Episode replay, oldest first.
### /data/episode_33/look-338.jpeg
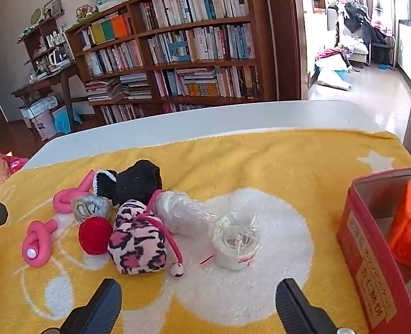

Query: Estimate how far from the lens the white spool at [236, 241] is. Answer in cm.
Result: Around 18.0 cm.
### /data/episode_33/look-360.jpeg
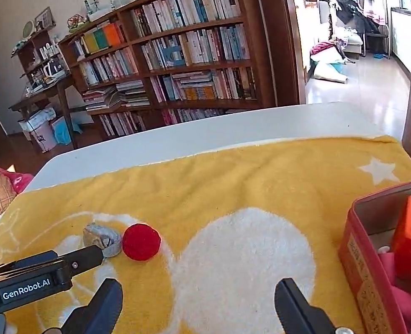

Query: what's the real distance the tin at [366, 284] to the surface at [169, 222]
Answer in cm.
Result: Around 22.5 cm.
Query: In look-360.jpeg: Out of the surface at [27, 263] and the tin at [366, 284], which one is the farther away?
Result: The surface at [27, 263].
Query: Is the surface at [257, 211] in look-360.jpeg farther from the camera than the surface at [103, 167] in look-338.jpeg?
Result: No.
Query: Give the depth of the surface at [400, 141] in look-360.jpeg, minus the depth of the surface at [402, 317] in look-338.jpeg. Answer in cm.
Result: 138.6 cm.
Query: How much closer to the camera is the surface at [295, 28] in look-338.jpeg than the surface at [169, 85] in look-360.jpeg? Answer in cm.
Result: 44.6 cm.
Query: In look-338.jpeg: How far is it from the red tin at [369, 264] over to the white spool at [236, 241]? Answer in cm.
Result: Around 10.0 cm.
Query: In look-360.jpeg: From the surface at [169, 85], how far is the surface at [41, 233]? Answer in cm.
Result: Around 150.3 cm.
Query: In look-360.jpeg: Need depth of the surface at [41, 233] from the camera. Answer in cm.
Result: Around 34.9 cm.
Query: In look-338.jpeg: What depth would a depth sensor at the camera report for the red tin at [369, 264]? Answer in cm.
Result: Around 14.5 cm.
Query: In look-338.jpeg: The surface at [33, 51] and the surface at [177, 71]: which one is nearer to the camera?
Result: The surface at [177, 71].
